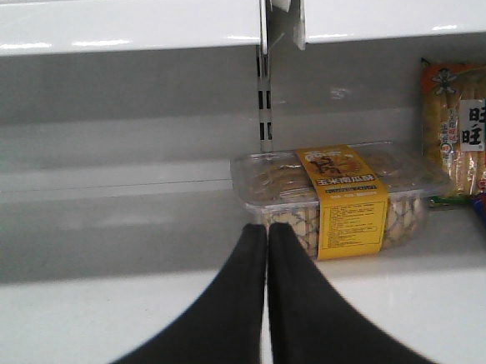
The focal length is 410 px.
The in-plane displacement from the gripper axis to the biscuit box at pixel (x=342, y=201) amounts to 81 millimeters to the right and 135 millimeters down.
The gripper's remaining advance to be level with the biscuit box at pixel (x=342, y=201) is 287 millimeters.
